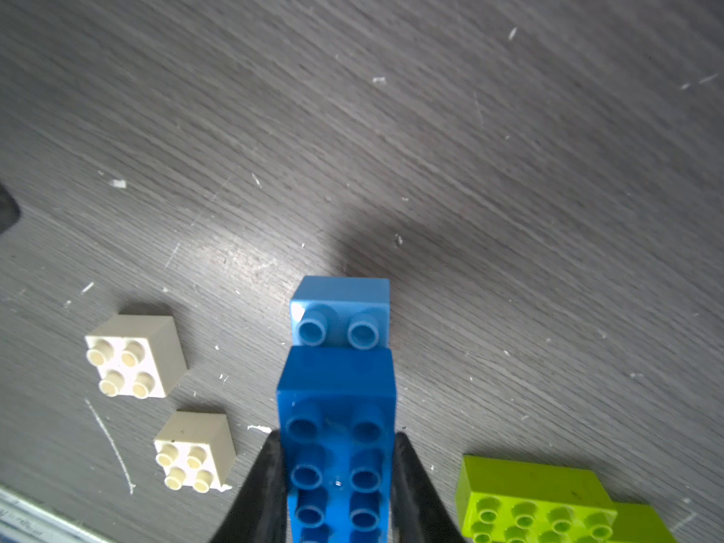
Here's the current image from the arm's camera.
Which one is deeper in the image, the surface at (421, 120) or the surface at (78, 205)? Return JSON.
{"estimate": "surface at (78, 205)"}

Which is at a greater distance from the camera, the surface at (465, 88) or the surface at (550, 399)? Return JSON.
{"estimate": "surface at (550, 399)"}

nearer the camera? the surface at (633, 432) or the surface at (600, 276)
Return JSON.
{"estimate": "surface at (600, 276)"}

